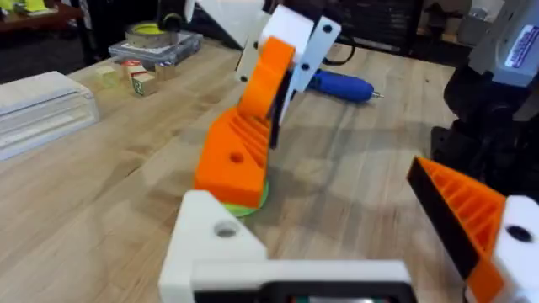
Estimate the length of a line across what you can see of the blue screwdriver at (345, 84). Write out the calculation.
Actual size ≈ 4.7 cm
Edge pixels: (341, 99), (348, 75)
Size in the image = √((348 − 341)² + (99 − 75)²) = 25 px
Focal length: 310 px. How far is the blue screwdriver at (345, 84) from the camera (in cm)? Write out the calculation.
Distance = focal length × actual size / size in the image = 310 × 4.7 / 25 = 58.3 cm
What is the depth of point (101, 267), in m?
0.30
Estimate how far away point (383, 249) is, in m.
0.34
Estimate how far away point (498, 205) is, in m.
0.12
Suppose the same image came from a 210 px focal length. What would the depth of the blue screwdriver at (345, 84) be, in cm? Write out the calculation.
Distance = focal length × actual size / size in the image = 210 × 4.7 / 25 = 39.5 cm
